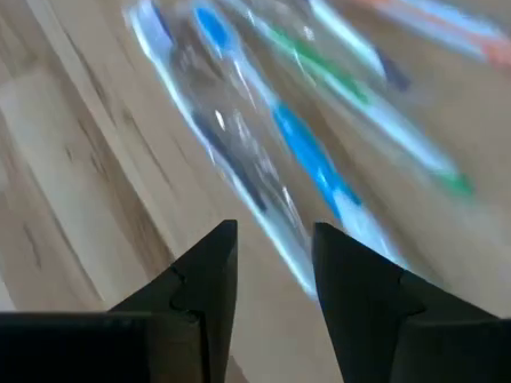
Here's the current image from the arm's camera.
Along the gripper's pointing direction, the toothbrush at [146, 21] lies ahead of the fingertips by twelve centimetres.
For a straight-on approach to the toothbrush at [146, 21], shift the end effector six centimetres to the left and seven centimetres up.
